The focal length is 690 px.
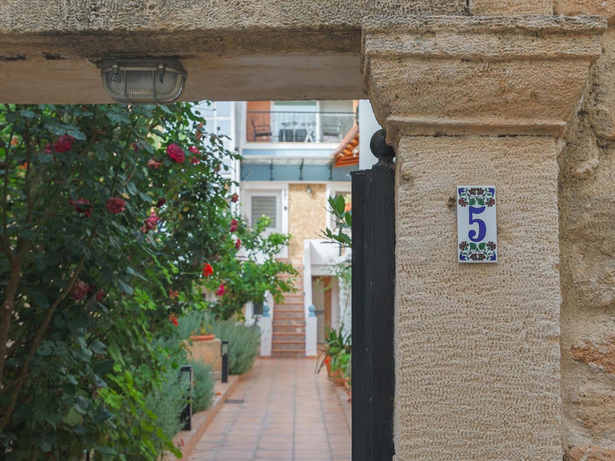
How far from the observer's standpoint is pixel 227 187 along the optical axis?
6.09 m

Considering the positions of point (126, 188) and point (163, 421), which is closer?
point (126, 188)

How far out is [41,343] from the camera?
10.2 feet

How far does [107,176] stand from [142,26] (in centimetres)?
170

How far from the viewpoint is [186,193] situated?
4.91 meters

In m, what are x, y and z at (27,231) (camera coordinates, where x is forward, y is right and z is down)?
(2.85, -1.16, 0.00)

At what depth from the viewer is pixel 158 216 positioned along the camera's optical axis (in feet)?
15.5

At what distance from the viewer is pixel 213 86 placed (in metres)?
2.12

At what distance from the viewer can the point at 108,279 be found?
3053 mm

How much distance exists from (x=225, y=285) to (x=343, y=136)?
29.7 ft

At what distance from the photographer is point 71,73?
199cm

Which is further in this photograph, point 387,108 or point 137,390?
point 137,390

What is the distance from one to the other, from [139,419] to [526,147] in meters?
2.95

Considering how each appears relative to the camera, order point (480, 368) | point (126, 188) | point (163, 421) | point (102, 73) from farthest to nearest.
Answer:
point (163, 421)
point (126, 188)
point (102, 73)
point (480, 368)

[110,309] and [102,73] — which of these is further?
[110,309]

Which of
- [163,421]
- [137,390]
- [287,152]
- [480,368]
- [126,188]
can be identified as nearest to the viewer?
[480,368]

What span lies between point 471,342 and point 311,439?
5.54 m

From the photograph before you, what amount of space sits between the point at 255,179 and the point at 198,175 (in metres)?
14.5

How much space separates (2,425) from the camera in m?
2.96

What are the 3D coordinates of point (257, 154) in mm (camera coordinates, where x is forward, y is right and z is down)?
(19392, -1415, -2138)

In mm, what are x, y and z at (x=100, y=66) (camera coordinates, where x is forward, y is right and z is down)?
(1838, -552, -439)

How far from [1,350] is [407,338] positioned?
2.11m

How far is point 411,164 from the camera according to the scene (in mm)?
1555
